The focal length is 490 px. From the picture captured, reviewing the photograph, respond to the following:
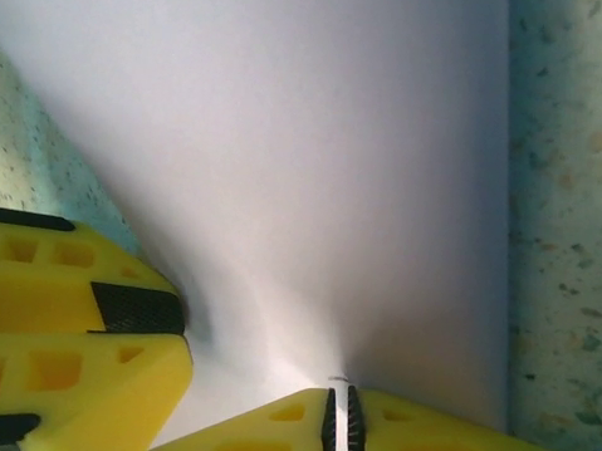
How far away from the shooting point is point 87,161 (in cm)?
15.0

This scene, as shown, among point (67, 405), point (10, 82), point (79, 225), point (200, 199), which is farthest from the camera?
point (10, 82)

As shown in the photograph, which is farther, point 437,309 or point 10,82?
point 10,82

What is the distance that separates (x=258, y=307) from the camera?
0.369ft

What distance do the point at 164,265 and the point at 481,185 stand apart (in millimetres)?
93

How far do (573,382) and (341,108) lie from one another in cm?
5.5

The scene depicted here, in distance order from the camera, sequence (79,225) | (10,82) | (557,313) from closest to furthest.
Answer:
(557,313) → (79,225) → (10,82)

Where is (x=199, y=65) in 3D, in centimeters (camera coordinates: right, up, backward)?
(-2.1, 3.3, -10.4)

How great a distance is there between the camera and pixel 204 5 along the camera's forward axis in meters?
0.099

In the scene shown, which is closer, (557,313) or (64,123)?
(557,313)

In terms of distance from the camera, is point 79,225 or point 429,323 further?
point 79,225

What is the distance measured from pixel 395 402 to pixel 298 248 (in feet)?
0.113

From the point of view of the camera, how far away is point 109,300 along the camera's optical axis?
0.412ft

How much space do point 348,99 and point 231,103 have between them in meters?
0.030

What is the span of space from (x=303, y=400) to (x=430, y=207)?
3.8 cm

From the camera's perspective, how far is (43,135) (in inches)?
6.60

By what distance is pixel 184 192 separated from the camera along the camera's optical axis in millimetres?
120

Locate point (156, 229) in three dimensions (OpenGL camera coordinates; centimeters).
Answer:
(-3.8, -0.1, -13.3)

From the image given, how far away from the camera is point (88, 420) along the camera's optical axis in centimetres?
9.4

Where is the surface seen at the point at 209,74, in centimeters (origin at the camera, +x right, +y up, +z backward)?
(-1.9, 3.1, -10.3)

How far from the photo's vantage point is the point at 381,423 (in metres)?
0.073

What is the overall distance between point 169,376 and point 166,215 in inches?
1.57

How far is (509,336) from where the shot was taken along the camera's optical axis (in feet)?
0.237
